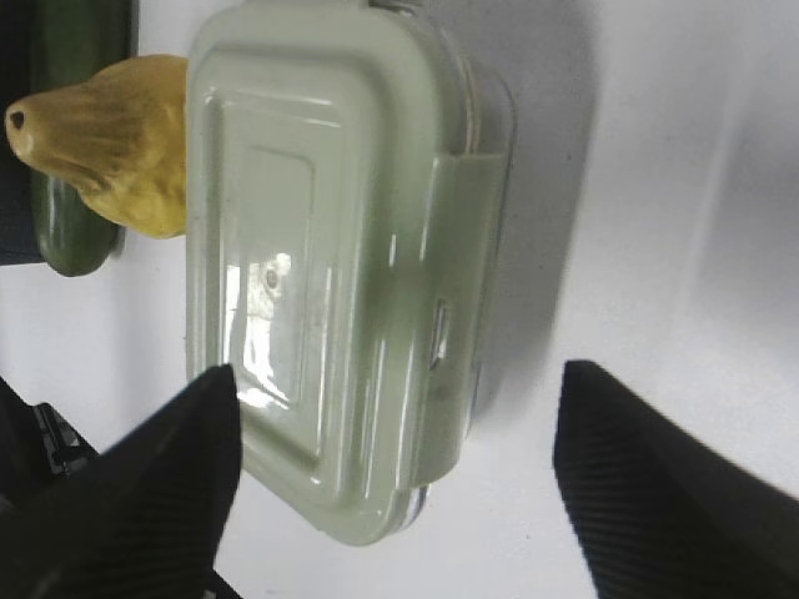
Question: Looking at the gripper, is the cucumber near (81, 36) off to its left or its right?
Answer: left

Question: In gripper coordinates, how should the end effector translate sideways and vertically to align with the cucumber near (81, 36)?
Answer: left 0.148 m / up 0.055 m

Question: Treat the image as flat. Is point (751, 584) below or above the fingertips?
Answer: below

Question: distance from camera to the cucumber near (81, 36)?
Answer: 0.300 m

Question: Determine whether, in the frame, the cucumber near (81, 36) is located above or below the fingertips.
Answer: above

